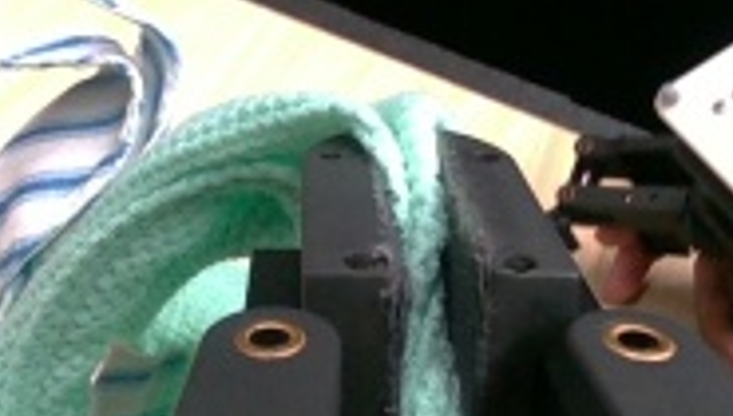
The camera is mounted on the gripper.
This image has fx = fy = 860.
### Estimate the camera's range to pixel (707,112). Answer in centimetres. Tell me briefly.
It's 26.4 centimetres away.

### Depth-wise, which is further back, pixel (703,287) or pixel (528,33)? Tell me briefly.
That would be pixel (528,33).

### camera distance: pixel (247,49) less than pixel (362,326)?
no

